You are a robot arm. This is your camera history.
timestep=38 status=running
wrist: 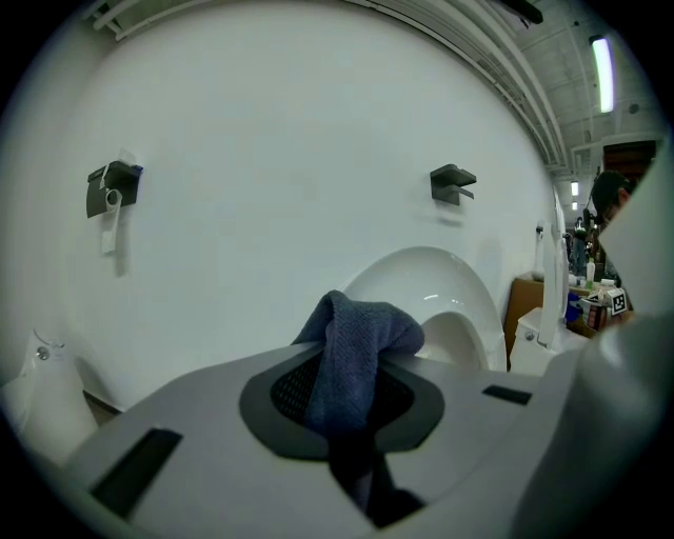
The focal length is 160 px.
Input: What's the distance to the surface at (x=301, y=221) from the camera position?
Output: 15.0 in.
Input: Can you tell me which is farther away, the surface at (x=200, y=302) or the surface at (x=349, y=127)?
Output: The surface at (x=349, y=127).
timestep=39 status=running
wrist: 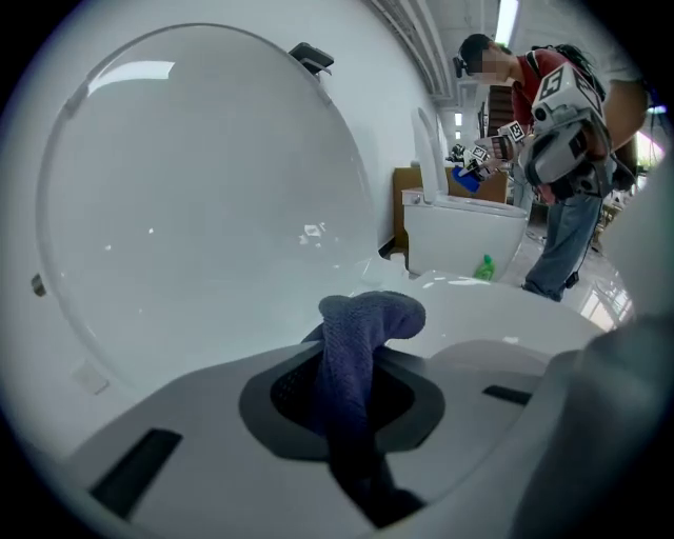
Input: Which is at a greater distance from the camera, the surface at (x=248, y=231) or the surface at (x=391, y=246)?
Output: The surface at (x=391, y=246).
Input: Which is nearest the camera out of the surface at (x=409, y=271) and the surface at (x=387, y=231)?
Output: The surface at (x=409, y=271).
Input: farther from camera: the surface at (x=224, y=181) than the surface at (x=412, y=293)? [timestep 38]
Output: Yep.
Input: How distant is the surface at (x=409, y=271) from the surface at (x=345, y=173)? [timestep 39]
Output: 35.4 in.
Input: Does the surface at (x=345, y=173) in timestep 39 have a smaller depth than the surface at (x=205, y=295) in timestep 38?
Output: Yep.
